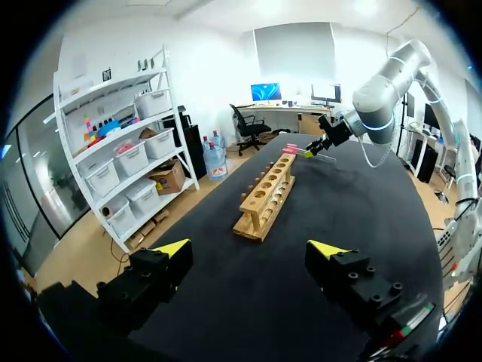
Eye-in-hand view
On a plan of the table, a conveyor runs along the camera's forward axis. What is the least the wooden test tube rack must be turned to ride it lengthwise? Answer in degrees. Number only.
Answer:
36
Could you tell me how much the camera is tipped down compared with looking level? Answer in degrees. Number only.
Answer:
31
